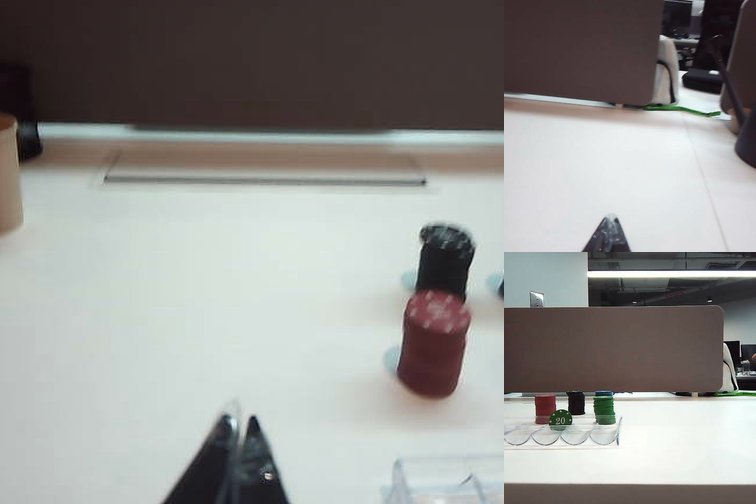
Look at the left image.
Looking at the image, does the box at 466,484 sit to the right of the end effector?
yes

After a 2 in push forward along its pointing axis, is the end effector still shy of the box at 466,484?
yes

